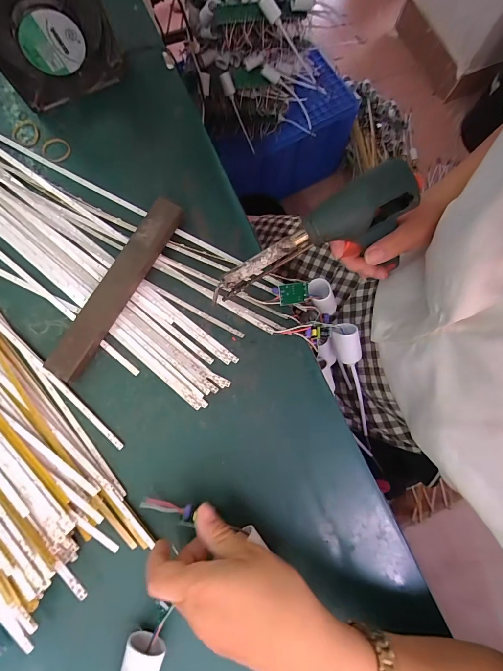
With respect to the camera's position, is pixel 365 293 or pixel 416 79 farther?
pixel 416 79

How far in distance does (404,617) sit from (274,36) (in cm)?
100.0

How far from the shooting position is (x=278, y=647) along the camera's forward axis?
208 mm

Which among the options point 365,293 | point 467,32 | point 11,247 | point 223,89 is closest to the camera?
point 11,247

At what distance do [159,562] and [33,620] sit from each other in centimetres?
13.5

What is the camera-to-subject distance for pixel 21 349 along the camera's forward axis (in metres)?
0.328

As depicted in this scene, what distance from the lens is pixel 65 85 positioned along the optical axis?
0.379 m

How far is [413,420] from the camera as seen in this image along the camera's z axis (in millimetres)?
325

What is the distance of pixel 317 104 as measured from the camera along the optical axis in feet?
3.046

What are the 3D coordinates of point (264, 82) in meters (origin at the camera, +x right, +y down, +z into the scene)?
(0.033, -0.613, 0.793)

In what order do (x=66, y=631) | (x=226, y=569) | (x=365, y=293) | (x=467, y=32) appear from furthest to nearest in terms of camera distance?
(x=467, y=32)
(x=365, y=293)
(x=66, y=631)
(x=226, y=569)

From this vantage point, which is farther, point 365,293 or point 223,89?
point 223,89

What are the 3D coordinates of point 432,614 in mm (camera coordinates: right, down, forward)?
(160, 247, 290)

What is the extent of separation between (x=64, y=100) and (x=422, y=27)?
59.74 inches

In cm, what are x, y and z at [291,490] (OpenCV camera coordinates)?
(3.9, 15.0, 31.8)

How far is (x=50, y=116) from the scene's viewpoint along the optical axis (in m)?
0.387

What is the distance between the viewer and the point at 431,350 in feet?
0.899

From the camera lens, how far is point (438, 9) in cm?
118.8

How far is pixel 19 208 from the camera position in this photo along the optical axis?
35.6cm

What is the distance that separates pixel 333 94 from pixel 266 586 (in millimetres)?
1144

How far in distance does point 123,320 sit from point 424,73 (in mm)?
1611

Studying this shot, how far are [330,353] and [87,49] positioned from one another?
43.8cm

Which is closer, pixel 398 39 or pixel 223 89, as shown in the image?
pixel 223 89
